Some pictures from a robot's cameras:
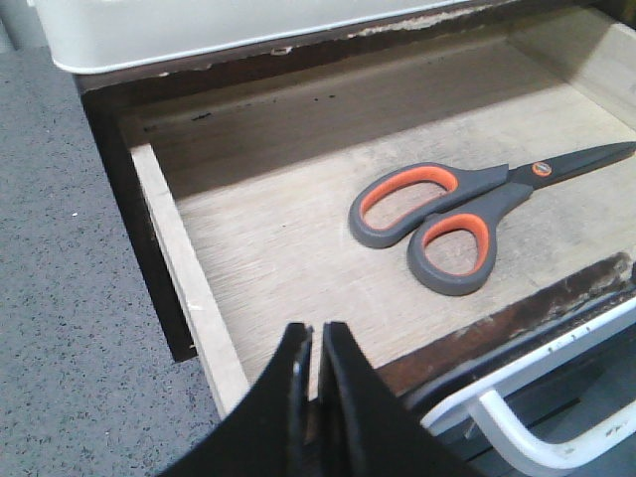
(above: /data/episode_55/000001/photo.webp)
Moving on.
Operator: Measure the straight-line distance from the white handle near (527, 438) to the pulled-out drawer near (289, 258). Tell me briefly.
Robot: Just about 5.1 inches.
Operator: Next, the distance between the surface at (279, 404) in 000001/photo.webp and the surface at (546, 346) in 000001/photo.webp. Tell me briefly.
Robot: 4.7 inches
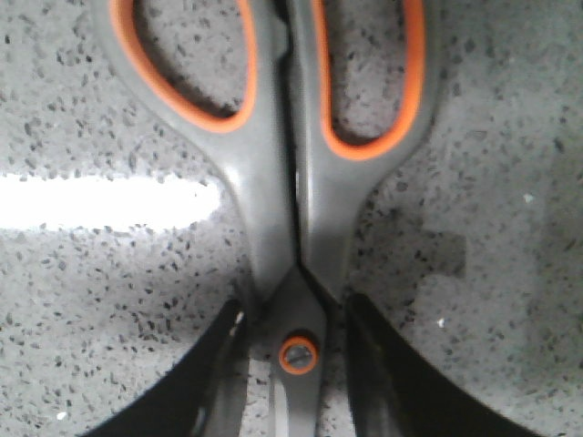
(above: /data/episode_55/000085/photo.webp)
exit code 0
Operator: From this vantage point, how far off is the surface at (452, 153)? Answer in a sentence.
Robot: It's 4.7 inches away.
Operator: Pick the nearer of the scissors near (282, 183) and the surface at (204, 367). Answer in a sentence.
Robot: It looks like the surface at (204, 367) is nearer.
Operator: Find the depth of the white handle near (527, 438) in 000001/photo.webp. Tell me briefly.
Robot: Roughly 5.9 inches.
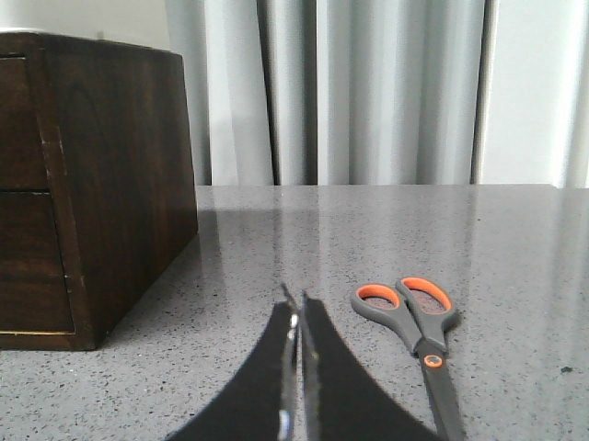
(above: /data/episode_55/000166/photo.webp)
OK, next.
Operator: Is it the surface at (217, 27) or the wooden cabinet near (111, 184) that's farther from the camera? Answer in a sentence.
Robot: The surface at (217, 27) is further.
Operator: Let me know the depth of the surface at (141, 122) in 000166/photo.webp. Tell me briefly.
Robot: 14.9 inches, roughly.
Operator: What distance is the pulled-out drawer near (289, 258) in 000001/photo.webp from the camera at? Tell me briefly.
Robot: 9.6 inches, roughly.
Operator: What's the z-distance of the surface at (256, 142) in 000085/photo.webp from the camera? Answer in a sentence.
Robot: The depth is 4.2 inches.
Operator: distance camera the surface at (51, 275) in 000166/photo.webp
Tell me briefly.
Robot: 11.7 inches or so.
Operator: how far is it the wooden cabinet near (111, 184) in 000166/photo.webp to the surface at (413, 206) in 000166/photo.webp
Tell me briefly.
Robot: Close to 16.7 inches.
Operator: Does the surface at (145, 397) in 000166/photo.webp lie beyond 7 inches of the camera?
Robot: yes
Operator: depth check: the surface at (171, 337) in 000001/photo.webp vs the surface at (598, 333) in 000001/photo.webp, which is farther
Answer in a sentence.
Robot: The surface at (171, 337) in 000001/photo.webp lies farther out.
